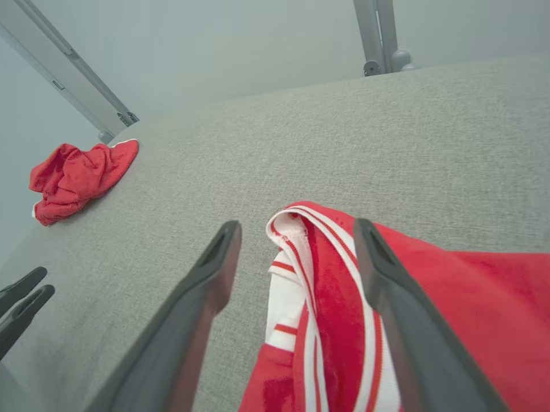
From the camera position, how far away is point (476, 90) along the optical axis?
0.262 meters

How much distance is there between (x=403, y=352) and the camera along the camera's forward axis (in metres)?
0.064

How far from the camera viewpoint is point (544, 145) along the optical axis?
0.196 m

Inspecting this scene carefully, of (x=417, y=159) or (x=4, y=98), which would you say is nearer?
(x=417, y=159)

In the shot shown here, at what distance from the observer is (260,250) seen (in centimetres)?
24.5

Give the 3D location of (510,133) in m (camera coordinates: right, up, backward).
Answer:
(0.189, 0.059, -0.215)

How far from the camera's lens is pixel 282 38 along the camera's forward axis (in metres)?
0.672

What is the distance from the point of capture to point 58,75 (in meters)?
0.968

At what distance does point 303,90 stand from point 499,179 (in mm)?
287

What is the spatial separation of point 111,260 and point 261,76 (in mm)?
636

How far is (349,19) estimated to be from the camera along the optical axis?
581mm

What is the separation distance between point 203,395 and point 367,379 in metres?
0.127

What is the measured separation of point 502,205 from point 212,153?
1.032 feet

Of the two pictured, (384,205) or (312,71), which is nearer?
(384,205)

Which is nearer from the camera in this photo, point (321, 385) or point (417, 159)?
point (321, 385)

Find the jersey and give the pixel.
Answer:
(490,313)

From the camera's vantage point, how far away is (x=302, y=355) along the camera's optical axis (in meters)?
0.153

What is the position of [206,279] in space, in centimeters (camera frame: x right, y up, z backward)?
(-1.9, -2.0, -7.8)
